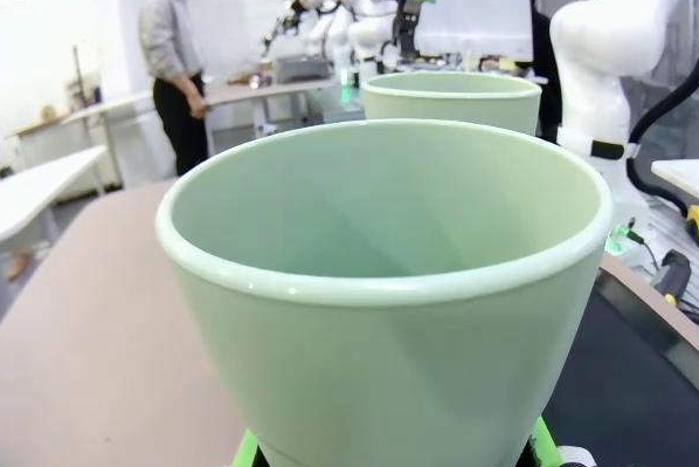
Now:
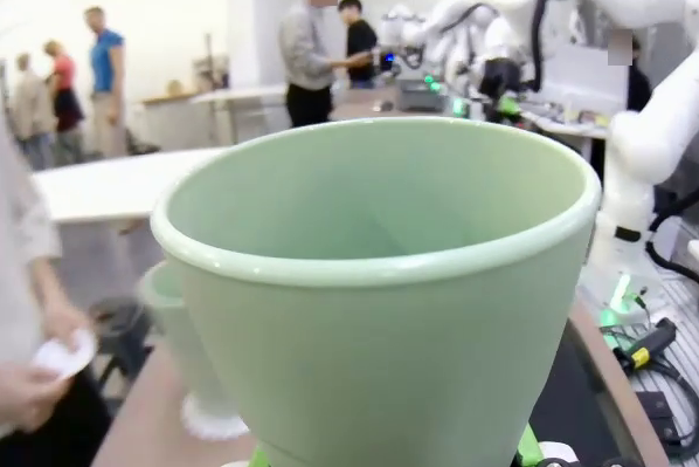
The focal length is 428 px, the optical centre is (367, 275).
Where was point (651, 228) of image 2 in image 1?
[632, 140]
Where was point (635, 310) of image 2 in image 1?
[629, 249]
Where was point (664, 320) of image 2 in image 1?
[672, 254]
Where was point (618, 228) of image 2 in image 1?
[595, 143]
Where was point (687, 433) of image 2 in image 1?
out of view
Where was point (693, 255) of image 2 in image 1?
[661, 177]
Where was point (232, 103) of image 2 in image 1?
[105, 116]
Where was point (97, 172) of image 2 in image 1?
out of view
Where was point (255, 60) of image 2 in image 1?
[124, 66]
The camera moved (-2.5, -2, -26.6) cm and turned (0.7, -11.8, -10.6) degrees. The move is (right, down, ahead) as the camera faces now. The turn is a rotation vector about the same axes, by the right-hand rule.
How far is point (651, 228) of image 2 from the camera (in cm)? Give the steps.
Same point in image 1: (632, 140)
Lens distortion: too large to triangulate
Estimated depth ~ 71.2 cm
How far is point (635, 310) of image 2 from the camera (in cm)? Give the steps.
Same point in image 1: (629, 249)
Lens distortion: too large to triangulate
Estimated depth ~ 75.6 cm
